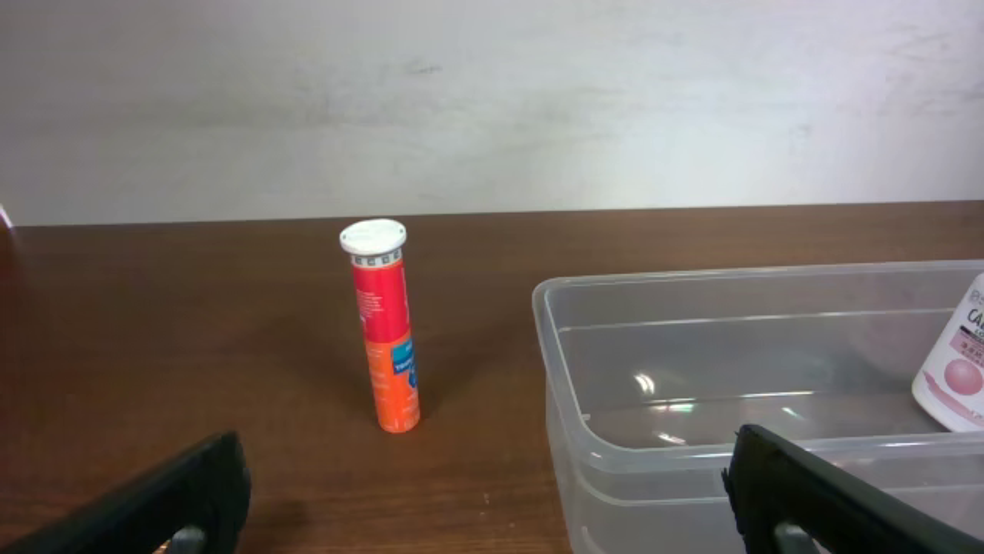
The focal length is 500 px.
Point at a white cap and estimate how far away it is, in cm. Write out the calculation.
Location: (374, 237)
Endpoints: (340, 236), (405, 236)
Apparent size = 405 − 340 = 65 px
True size ≈ 3.4 cm
Distance from the camera = focal length × true size ÷ apparent size = 500 × 3.4 ÷ 65 = 26.2 cm
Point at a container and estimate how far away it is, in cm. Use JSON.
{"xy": [695, 353], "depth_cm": 32.3}
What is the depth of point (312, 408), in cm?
34.3
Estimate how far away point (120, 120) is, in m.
0.56
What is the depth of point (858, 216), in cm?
62.6
